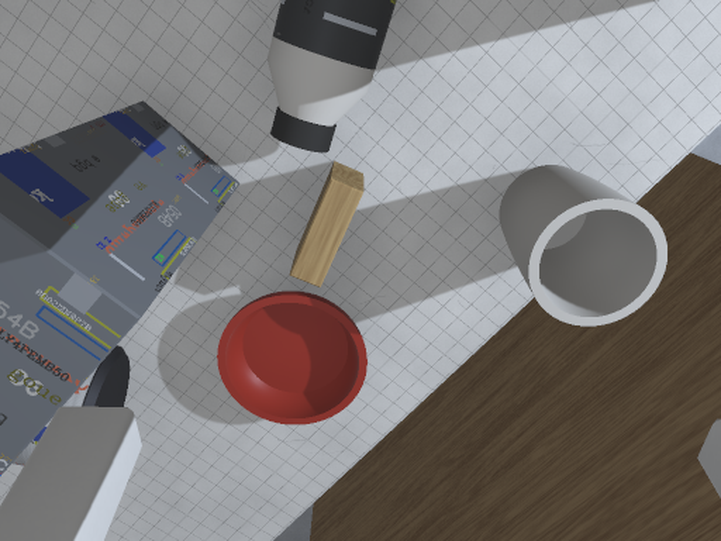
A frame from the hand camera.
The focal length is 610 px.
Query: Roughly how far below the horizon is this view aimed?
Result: 67°
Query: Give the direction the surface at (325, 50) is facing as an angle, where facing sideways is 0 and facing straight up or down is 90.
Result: 87°
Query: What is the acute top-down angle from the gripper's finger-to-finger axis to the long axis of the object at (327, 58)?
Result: 73°
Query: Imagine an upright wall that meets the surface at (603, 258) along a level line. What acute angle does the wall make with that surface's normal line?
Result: 87°
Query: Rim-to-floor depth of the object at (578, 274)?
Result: 0.078 meters
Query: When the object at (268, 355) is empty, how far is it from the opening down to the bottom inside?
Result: 0.017 meters
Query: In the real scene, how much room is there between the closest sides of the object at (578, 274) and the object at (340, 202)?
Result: 0.075 meters
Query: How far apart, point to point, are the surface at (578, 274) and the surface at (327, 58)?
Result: 0.166 meters
